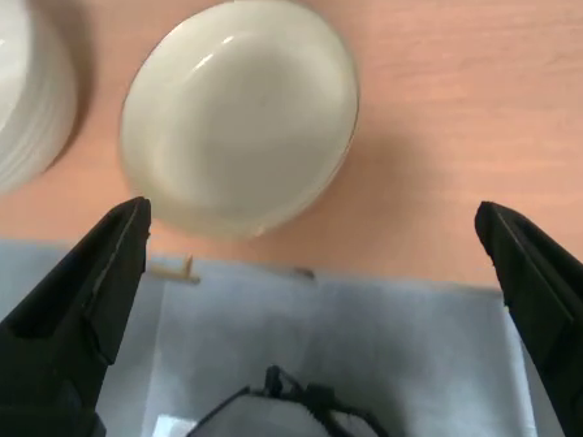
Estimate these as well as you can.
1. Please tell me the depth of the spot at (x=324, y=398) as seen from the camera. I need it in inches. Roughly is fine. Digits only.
38
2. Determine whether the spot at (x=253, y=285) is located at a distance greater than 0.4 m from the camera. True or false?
True.
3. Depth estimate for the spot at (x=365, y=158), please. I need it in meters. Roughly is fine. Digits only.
0.26
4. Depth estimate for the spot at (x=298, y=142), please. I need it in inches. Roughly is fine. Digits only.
11
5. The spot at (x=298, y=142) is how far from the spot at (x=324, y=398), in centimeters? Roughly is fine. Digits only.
85
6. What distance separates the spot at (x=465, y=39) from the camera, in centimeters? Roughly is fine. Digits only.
26
